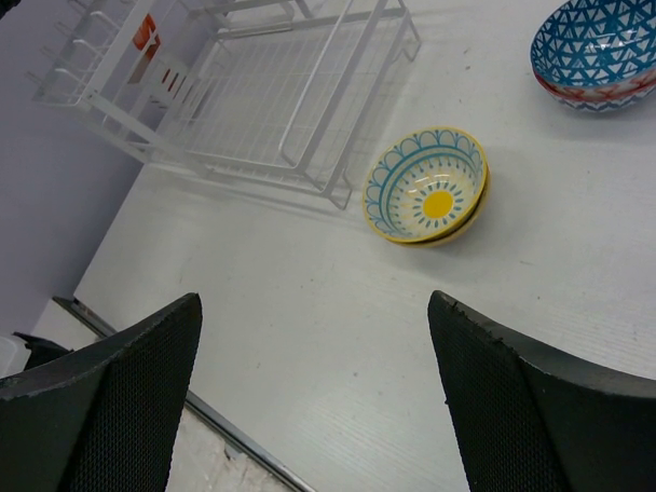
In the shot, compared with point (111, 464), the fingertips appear higher.
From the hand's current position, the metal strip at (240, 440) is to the left.
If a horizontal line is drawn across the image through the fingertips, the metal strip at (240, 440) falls below it.
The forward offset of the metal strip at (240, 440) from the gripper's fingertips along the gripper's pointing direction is 45 millimetres.
